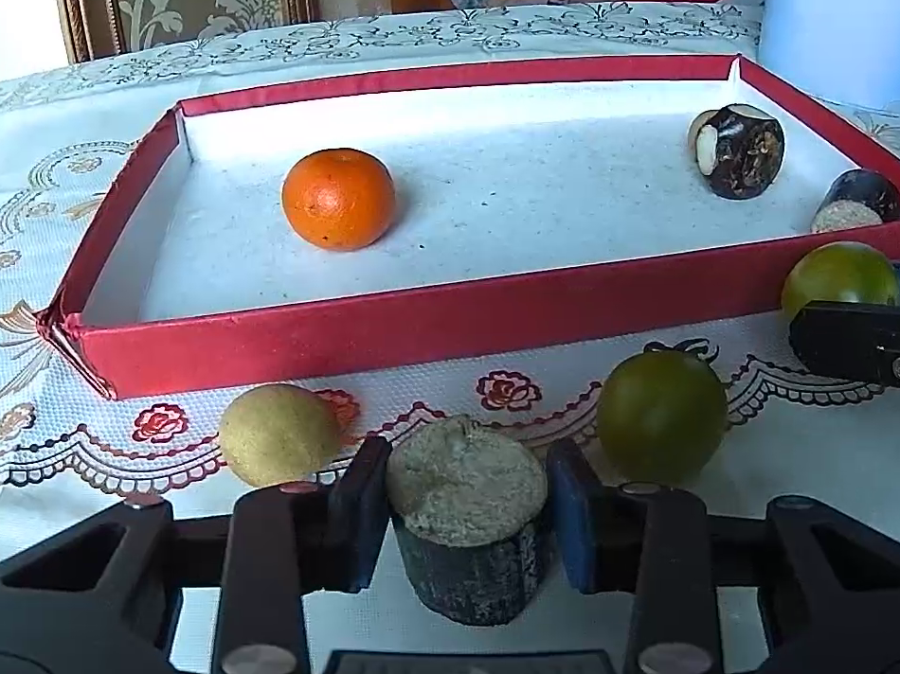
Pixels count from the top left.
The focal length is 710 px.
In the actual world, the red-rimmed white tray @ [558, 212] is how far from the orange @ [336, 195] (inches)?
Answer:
3.7 in.
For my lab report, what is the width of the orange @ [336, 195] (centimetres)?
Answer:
4.3 cm.
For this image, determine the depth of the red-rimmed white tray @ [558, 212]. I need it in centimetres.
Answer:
29.4 cm.
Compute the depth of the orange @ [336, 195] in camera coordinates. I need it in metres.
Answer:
0.257 m.
